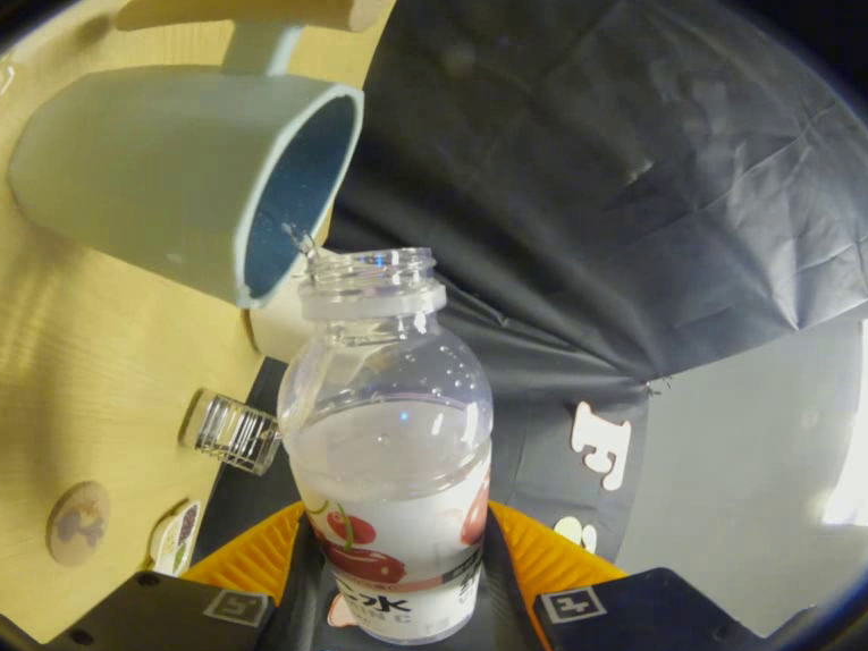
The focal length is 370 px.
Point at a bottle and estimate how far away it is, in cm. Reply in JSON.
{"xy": [386, 411], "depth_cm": 9.1}
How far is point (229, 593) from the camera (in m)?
0.065
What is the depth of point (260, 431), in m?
0.445
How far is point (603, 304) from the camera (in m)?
1.048
